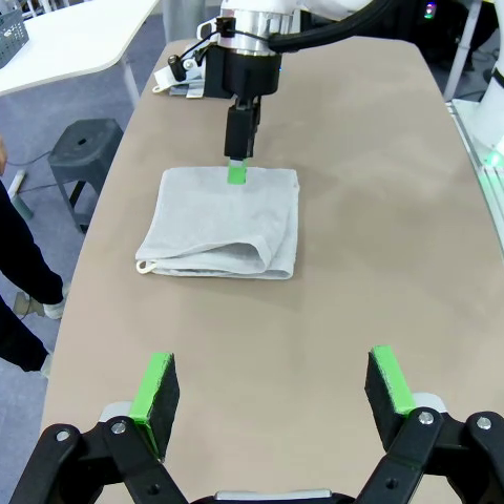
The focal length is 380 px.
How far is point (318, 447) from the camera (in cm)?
36.3
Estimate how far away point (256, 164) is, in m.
0.564
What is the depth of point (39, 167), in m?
1.861
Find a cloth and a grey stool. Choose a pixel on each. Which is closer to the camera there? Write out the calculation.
Cloth: at (215, 228), depth ≈ 50.6 cm
Grey stool: at (82, 154), depth ≈ 124.7 cm
Depths: 50.6 < 124.7
Closer to the camera: cloth
